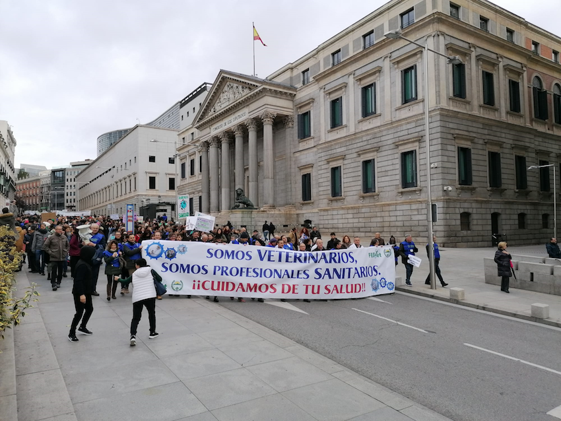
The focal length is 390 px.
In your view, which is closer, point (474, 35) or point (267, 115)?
point (474, 35)

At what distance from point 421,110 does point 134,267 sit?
23.9m

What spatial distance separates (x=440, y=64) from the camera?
2714 cm

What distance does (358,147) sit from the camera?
110 ft

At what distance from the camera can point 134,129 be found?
7750cm

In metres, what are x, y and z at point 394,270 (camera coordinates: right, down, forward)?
(3.89, 2.06, 13.41)

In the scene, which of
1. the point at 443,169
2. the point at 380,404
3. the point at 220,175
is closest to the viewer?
the point at 380,404

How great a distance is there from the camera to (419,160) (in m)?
28.1

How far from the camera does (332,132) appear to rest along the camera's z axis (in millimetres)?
36344

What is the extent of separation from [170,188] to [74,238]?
68197 millimetres

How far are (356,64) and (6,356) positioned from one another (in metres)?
33.2

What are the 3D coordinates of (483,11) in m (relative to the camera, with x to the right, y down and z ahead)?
(15.92, -15.61, 30.78)

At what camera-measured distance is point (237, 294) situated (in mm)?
11625

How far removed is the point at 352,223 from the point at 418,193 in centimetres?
704

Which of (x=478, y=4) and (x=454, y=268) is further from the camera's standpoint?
(x=478, y=4)

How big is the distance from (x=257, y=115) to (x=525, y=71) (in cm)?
2468

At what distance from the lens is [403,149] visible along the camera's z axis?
2945cm

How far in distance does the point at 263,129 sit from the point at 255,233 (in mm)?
26969

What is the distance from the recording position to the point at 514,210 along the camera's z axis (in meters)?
30.8

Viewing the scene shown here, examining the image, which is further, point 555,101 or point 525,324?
point 555,101

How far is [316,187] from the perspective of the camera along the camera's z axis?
126 feet

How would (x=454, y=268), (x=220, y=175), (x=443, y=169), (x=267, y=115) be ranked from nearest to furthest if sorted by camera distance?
1. (x=454, y=268)
2. (x=443, y=169)
3. (x=267, y=115)
4. (x=220, y=175)

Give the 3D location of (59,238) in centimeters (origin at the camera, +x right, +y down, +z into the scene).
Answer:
(-721, 91, 1278)
